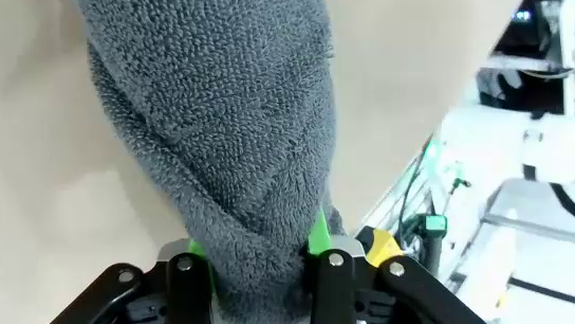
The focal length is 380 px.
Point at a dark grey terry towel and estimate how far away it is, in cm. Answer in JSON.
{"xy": [200, 0], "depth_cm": 8.9}
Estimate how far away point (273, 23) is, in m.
0.099
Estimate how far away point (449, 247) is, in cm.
71.7
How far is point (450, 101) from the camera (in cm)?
37.1
